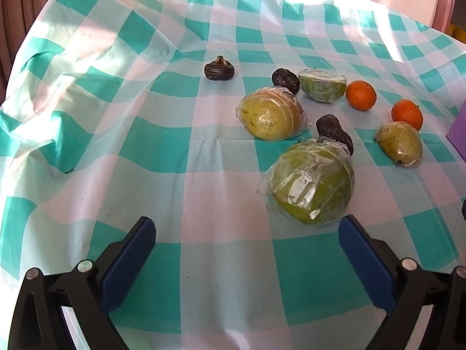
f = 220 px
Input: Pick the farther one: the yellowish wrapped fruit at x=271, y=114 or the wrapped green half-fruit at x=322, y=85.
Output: The wrapped green half-fruit.
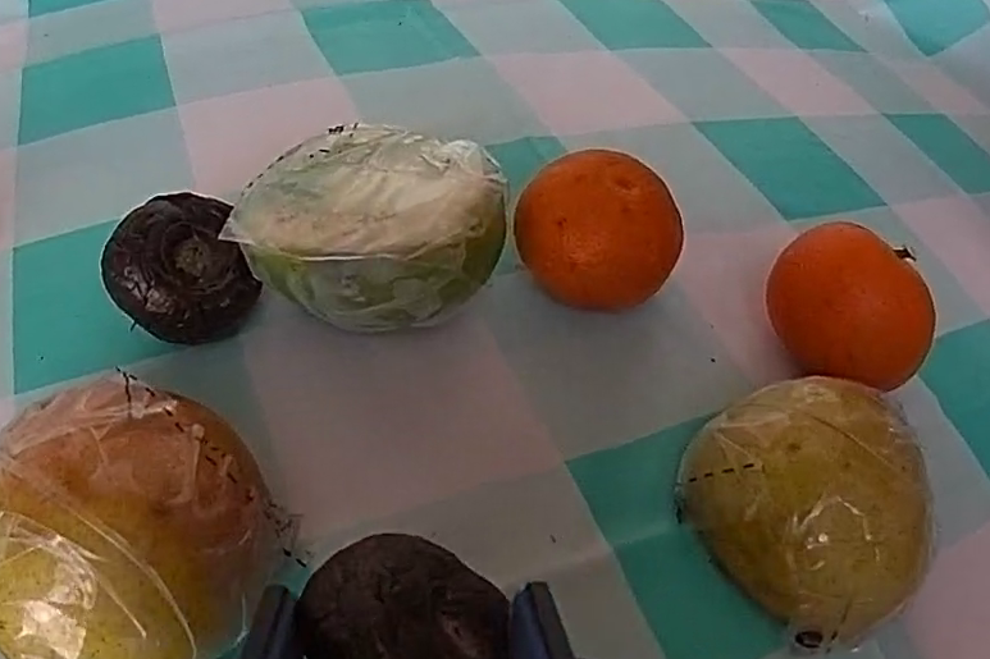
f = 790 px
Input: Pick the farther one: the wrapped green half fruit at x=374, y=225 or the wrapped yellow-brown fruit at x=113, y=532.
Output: The wrapped green half fruit.
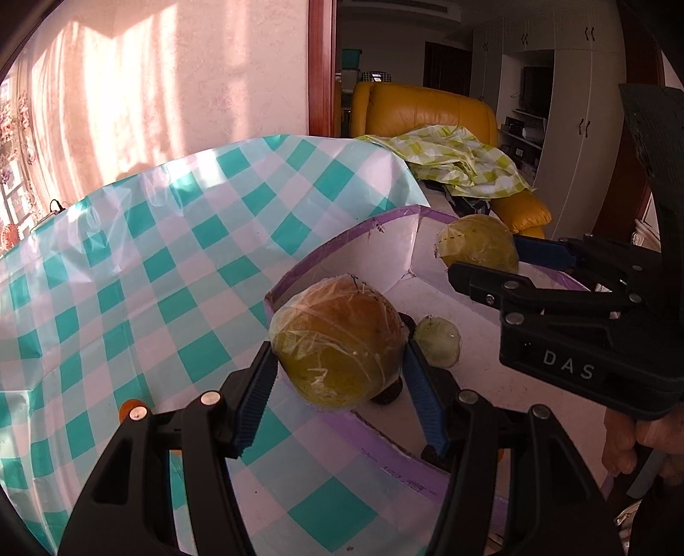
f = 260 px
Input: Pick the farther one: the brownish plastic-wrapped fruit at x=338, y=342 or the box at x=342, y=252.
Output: The box.
